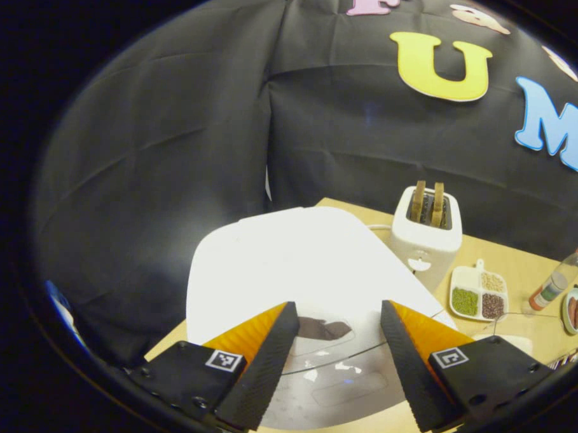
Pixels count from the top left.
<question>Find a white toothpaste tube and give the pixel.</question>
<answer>The camera can't see the white toothpaste tube from here.</answer>
<question>Give a pixel on the white toaster, and its distance along the optical axis in mm.</question>
<answer>column 426, row 235, 291 mm</answer>
